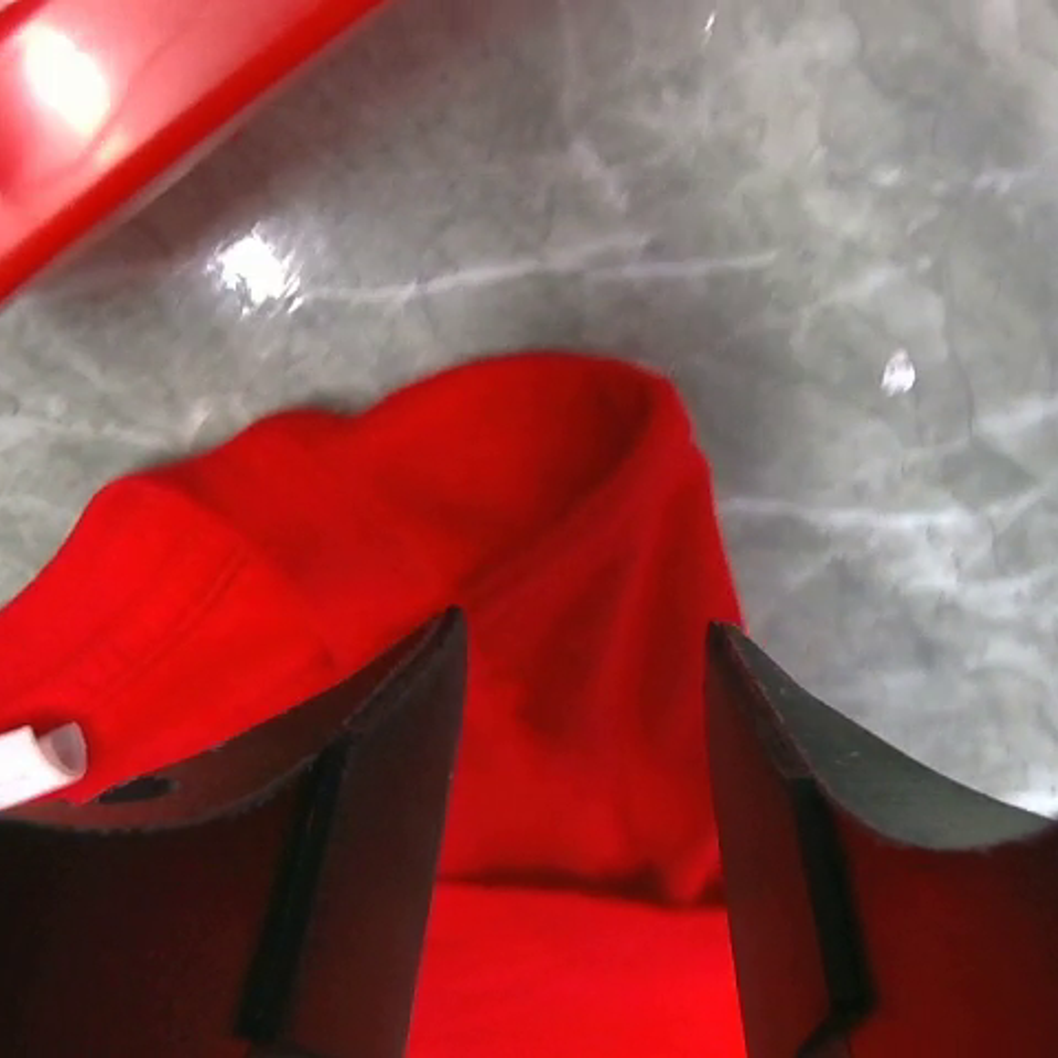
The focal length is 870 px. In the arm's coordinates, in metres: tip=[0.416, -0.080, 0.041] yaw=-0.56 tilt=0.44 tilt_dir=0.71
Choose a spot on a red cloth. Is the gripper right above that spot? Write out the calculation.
Red cloth: pixel (530, 490)
Where the gripper would land: (574, 581)
Gap right in the picture ≈ -0.007 m
Gap up in the picture ≈ 0.019 m
Picture right, in the arm's axes = (cos(yaw), sin(yaw)) = (cos(-0.56), sin(-0.56)) = (0.847, -0.531)
Picture up, in the arm's axes = (-sin(yaw), cos(yaw)) = (0.531, 0.847)
Move = gap right × picture right + gap up × picture up = -0.007 × (0.847, -0.531) + 0.019 × (0.531, 0.847) = (0.004, 0.020) m
New position = tip + move = (0.416, -0.080) + (0.004, 0.020) = (0.420, -0.060) m
Length of the move = √(0.004² + 0.020²) = 0.02040 m
Lined up (within 0.02 m)? 0.02040 ≥ 0.02, so no
